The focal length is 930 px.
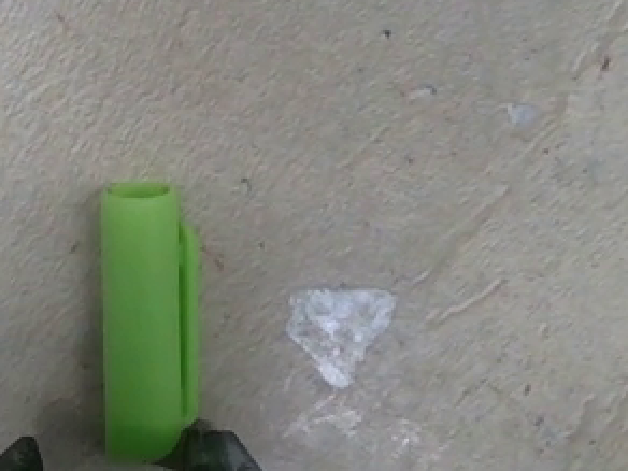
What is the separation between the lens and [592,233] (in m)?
0.151

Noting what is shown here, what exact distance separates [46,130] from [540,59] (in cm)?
7.2

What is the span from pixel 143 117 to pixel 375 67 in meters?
0.034

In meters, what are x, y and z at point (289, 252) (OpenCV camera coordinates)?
(-0.004, 0.003, 0.142)

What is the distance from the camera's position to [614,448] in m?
0.164

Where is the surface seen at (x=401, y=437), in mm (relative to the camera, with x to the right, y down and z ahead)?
(14, 34, 155)

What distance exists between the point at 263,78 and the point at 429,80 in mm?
24

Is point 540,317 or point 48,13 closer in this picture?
point 48,13

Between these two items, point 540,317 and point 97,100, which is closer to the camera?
point 97,100

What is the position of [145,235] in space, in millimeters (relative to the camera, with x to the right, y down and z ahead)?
(-24, 0, 128)

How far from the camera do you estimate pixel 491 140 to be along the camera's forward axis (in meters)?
0.143

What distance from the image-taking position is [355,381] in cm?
15.1

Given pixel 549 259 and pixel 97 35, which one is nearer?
pixel 97 35

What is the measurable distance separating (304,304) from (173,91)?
39 mm

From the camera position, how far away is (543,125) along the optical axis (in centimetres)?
14.4

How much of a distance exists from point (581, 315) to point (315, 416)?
4.6 cm

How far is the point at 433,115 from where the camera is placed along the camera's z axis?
5.53 inches

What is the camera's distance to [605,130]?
14.6 cm

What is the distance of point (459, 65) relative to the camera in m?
0.139

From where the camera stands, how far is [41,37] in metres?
0.126

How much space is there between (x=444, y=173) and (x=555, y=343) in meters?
0.035
